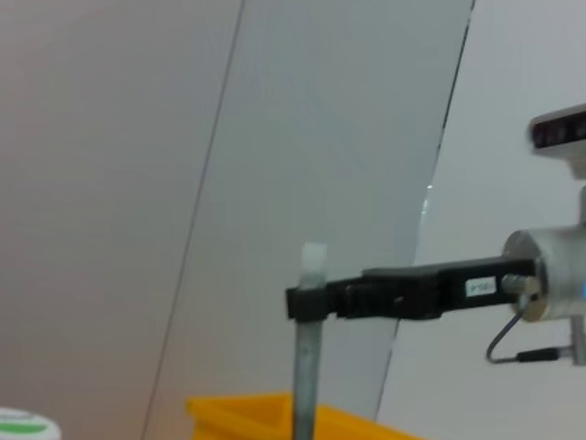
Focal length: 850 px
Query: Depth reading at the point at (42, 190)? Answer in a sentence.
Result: The depth of the point at (42, 190) is 54.4 cm.
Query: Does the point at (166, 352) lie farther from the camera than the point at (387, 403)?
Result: no
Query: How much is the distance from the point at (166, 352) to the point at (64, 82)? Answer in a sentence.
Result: Measured point to point, the point at (166, 352) and the point at (64, 82) are 23.7 cm apart.
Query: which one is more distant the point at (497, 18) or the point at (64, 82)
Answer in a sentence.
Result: Checking the point at (497, 18) against the point at (64, 82), the farther from the camera turns out to be the point at (497, 18).
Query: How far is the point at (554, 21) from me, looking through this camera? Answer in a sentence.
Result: The point at (554, 21) sits 97.7 cm from the camera.
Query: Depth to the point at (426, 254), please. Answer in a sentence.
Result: The distance from the camera to the point at (426, 254) is 101.1 cm.
